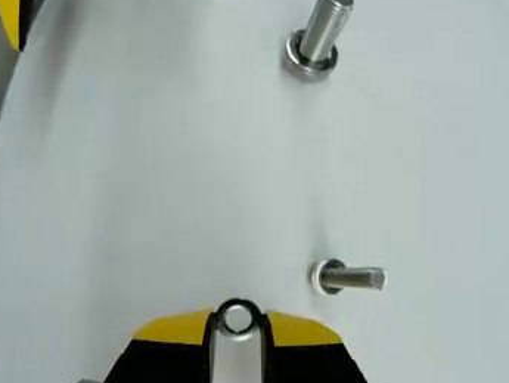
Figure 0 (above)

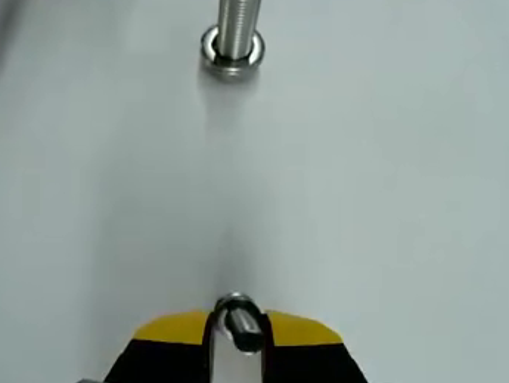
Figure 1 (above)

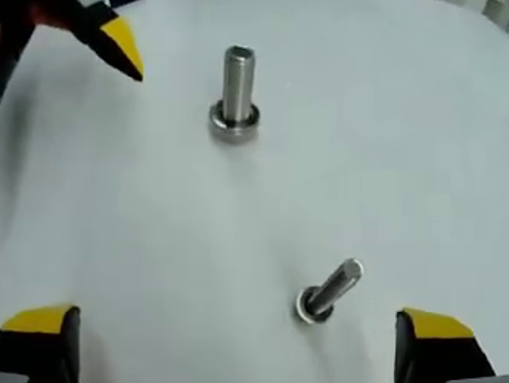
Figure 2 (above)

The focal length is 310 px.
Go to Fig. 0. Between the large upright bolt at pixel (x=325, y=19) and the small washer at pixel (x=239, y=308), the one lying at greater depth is the large upright bolt.
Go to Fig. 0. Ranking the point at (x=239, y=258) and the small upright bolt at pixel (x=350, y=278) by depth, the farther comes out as the point at (x=239, y=258).
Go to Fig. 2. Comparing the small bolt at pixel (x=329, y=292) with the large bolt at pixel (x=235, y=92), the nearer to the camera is the small bolt.
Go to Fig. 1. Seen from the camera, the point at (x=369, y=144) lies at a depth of 0.178 m.
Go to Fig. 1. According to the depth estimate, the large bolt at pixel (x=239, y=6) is 0.122 m from the camera.
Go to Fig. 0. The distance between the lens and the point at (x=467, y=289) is 0.182 m.
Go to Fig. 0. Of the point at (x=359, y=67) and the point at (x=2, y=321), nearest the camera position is the point at (x=2, y=321).
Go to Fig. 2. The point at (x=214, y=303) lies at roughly 0.157 m from the camera.
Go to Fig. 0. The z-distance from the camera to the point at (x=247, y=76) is 0.193 m.
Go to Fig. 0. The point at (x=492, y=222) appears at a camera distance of 0.197 m.
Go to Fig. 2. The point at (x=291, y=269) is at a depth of 0.172 m.
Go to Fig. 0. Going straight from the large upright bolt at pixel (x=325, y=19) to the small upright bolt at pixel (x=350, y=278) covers 0.134 m.
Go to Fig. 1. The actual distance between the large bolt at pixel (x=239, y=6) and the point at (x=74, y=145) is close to 0.115 m.
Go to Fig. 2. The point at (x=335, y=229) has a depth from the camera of 0.191 m.
